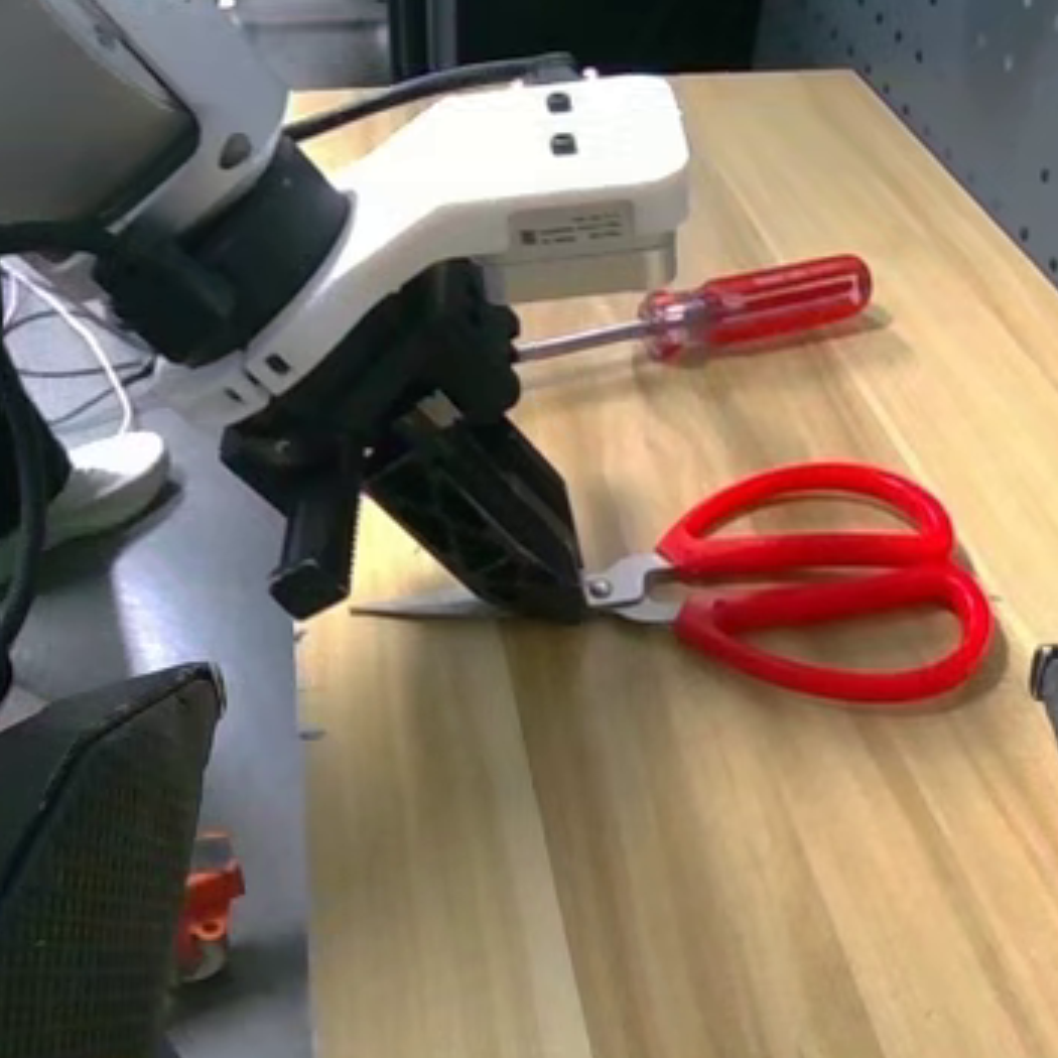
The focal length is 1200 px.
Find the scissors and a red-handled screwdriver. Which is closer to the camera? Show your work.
Scissors: pixel (908, 563), depth ≈ 32.2 cm
Red-handled screwdriver: pixel (826, 291), depth ≈ 40.9 cm
Depths: 32.2 < 40.9
Closer to the camera: scissors
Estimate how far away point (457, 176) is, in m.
0.226
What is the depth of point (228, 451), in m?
0.255
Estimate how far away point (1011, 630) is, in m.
0.312
